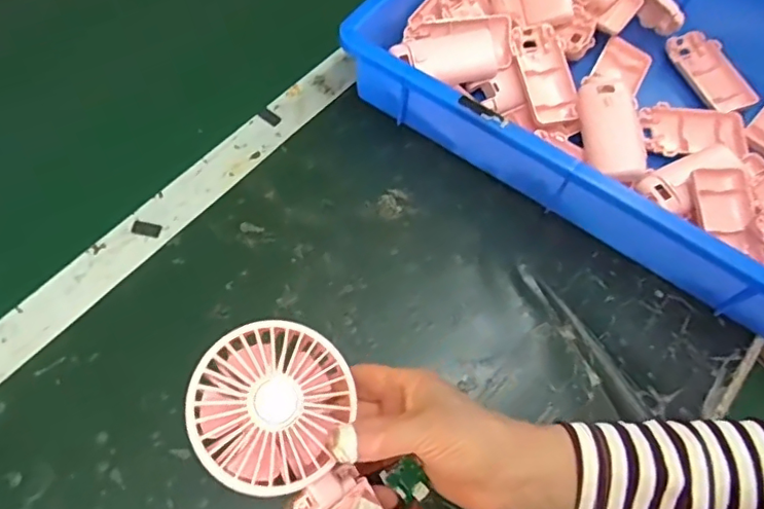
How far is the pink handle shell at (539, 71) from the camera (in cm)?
52.4
